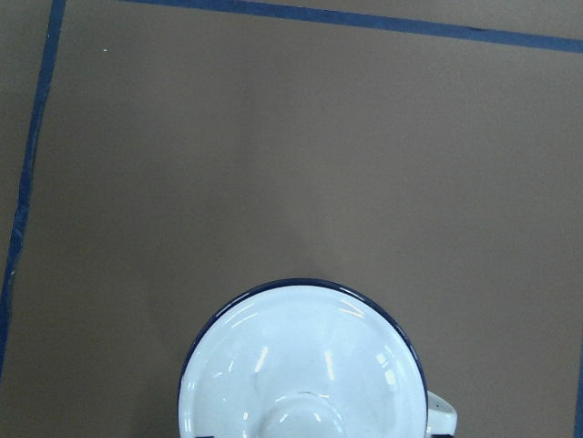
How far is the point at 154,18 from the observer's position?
0.302m

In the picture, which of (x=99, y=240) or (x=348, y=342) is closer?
(x=348, y=342)

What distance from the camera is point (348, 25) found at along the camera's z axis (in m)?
0.300

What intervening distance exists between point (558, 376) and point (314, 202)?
0.200m

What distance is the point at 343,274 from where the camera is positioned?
0.944 ft

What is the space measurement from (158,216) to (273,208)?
0.080 m

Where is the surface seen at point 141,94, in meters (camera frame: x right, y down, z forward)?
(-0.106, -0.089, 0.298)

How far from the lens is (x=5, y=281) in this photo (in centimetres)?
29.0

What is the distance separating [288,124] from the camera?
29.6 cm

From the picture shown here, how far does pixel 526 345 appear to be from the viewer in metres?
0.283

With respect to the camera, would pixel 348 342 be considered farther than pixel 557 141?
No

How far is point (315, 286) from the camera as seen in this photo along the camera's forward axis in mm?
183

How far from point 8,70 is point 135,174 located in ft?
0.397

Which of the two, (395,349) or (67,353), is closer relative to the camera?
(395,349)

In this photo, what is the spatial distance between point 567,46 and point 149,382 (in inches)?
14.59

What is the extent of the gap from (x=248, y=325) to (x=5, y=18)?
11.67 inches

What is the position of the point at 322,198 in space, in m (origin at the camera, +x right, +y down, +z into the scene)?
(0.021, -0.016, 0.292)

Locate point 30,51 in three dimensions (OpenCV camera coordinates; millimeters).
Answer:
(-188, -122, 302)

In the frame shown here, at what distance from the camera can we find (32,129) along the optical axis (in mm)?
298

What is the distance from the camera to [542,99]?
0.966 feet

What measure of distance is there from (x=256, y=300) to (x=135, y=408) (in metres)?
0.163
